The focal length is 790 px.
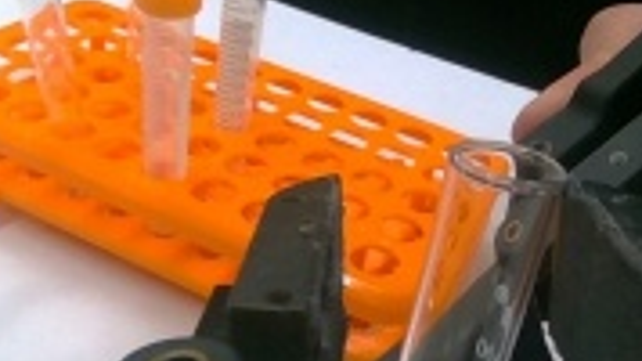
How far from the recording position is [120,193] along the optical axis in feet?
0.977

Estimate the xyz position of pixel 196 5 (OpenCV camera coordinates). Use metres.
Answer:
(-0.038, -0.054, 0.252)

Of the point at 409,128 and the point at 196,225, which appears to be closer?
the point at 196,225

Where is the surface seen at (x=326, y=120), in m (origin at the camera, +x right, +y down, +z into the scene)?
(0.003, -0.026, 0.351)

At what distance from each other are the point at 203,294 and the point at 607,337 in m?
0.232

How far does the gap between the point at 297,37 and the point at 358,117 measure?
17.7 cm

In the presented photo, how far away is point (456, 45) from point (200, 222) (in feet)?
3.121

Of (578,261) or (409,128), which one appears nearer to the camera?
(578,261)

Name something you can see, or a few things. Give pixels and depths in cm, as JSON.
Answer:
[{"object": "tube", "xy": [474, 247], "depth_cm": 9.3}]

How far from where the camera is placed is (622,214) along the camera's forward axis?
8.9cm

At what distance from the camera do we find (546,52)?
1.101m

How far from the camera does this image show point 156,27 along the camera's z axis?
253 mm

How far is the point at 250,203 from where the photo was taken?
293 mm

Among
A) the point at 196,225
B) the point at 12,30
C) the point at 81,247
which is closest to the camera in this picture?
the point at 196,225

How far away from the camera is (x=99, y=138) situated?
31.7 cm

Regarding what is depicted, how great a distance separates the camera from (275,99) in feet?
1.184

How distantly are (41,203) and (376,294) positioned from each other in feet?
0.493

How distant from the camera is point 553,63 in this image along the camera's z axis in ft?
3.610
